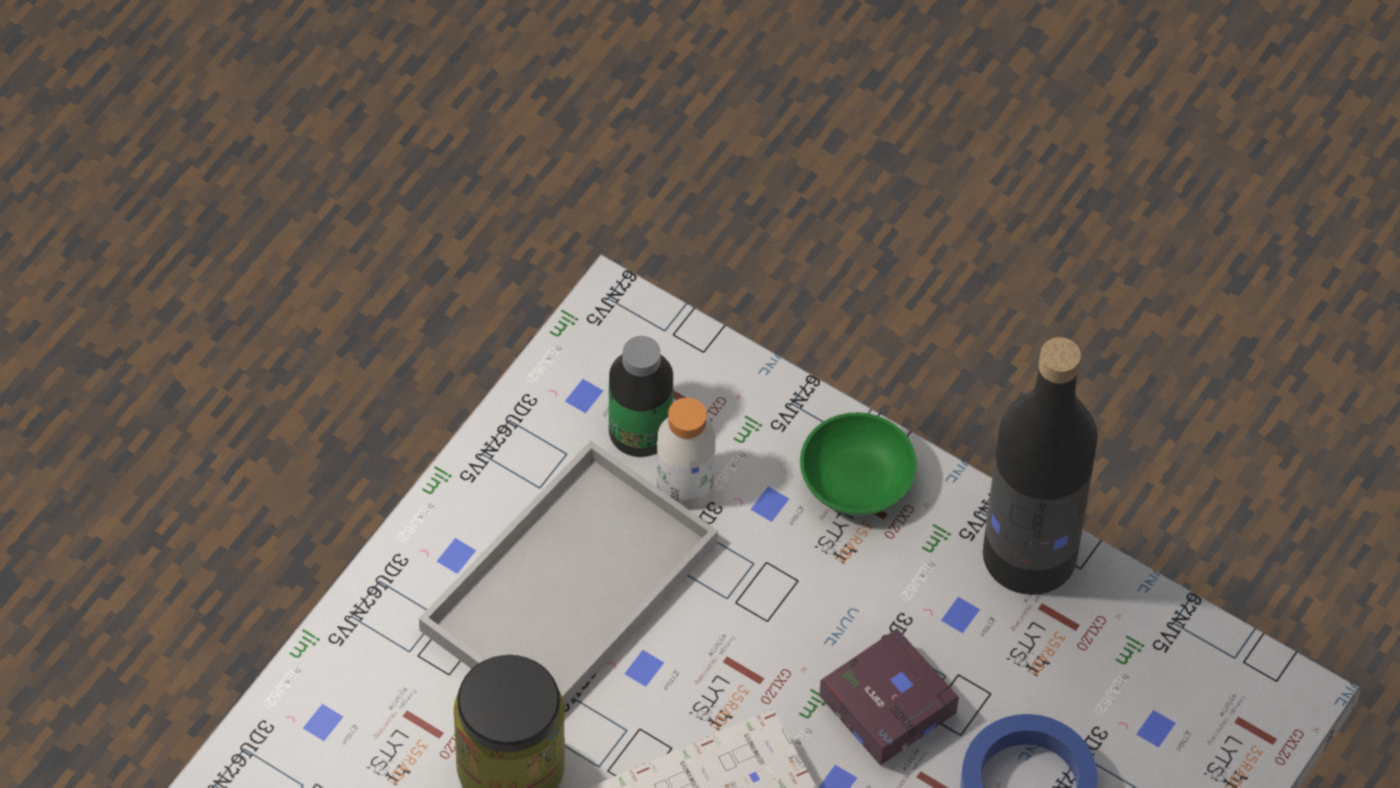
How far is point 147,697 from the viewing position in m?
4.72

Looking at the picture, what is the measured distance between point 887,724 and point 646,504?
283mm

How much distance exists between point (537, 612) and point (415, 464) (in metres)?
1.01

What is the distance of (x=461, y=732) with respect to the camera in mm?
3712

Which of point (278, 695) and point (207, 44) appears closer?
point (278, 695)

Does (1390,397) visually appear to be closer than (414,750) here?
No

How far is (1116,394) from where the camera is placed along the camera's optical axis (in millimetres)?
4925

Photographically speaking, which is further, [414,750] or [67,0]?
[67,0]

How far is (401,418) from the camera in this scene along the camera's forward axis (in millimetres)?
4895

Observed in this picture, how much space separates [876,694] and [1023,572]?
159 mm

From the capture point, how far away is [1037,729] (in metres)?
3.80

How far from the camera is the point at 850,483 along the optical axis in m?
3.94

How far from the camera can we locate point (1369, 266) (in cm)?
501.1

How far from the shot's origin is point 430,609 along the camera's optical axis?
385.1cm

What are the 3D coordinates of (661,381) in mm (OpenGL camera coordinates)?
(-31, 10, -3878)

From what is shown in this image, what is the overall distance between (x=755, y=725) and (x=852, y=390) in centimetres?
116.9

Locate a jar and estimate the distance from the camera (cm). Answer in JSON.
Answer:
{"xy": [509, 725], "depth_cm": 369.5}

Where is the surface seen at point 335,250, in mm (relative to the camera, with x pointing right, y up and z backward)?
(-372, 147, -4998)
